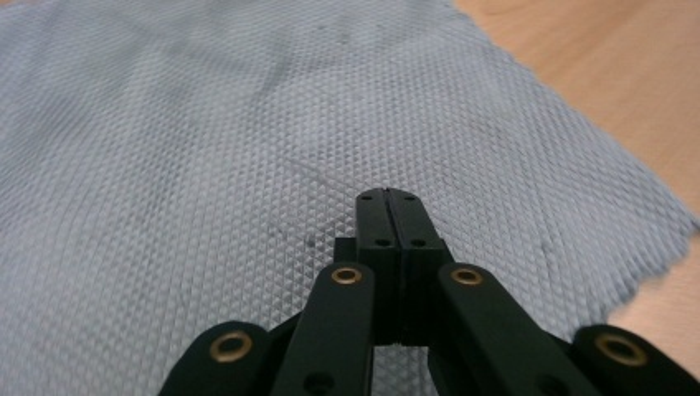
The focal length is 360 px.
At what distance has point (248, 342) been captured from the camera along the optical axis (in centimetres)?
5.9

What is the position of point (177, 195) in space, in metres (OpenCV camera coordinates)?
(-0.070, -0.001, 0.144)

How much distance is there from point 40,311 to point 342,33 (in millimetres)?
176

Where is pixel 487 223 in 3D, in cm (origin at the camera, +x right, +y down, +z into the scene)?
(5.4, 1.0, 14.0)

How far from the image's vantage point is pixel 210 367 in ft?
0.18

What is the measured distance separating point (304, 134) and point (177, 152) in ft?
0.18

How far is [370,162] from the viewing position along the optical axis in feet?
0.51

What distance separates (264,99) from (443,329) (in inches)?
5.32

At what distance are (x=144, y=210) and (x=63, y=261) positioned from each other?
0.04 metres

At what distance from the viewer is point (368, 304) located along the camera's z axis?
0.212 ft

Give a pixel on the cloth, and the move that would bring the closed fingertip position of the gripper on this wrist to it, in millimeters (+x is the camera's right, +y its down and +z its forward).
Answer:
(248, 149), offset (-54, -29, 44)

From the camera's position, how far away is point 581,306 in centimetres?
11.7

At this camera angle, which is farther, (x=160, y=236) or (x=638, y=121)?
(x=638, y=121)

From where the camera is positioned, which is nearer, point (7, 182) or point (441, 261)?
point (441, 261)

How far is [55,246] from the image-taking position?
13.9cm

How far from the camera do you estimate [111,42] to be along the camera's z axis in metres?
0.19

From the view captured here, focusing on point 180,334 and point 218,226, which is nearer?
point 180,334

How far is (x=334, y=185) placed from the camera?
0.14 m
